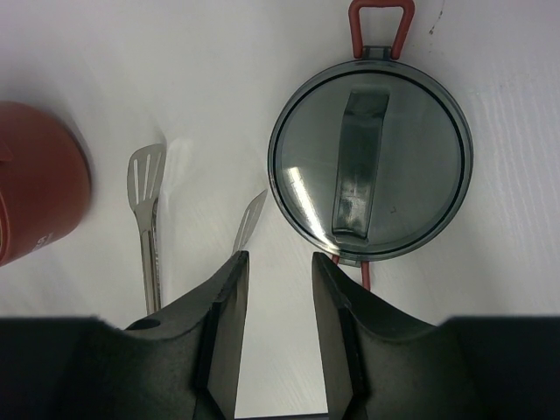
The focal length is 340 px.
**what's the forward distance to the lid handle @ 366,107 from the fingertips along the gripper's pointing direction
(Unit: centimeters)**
Approximately 10.1 cm.

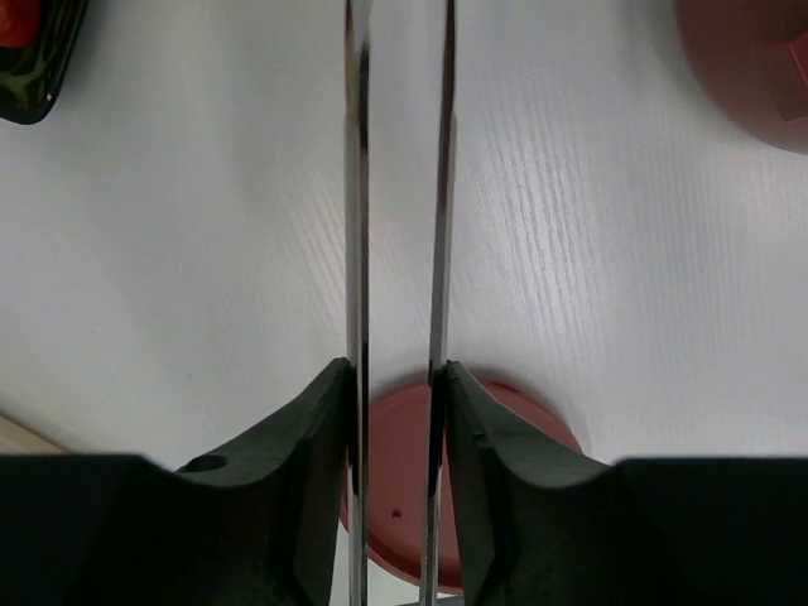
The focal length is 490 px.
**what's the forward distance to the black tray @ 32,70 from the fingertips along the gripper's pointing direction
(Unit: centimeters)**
Approximately 12.5 cm.

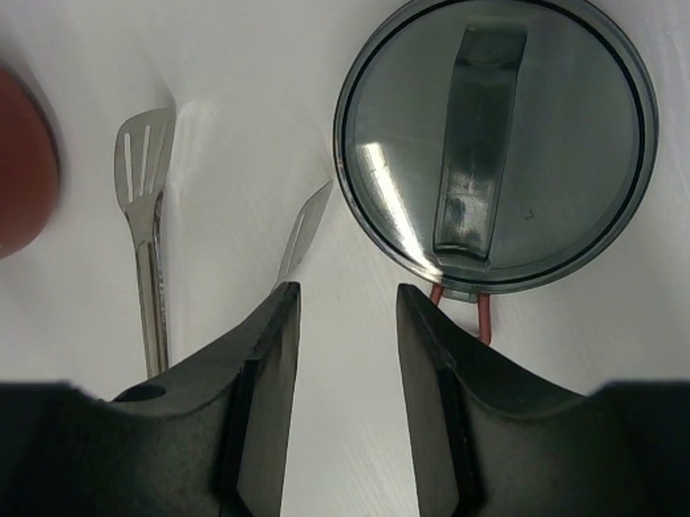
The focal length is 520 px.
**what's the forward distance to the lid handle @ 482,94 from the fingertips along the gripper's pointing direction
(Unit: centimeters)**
Approximately 8.0 cm.

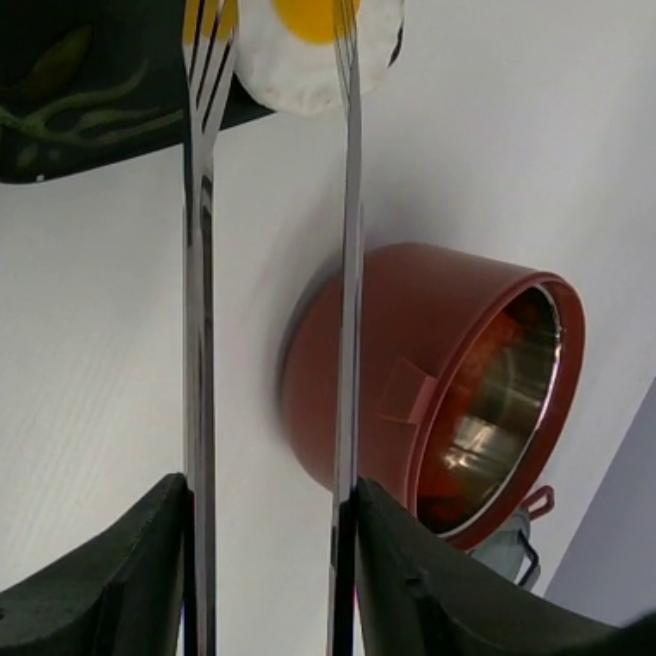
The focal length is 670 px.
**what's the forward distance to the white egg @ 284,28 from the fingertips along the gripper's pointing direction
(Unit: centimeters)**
Approximately 17.5 cm.

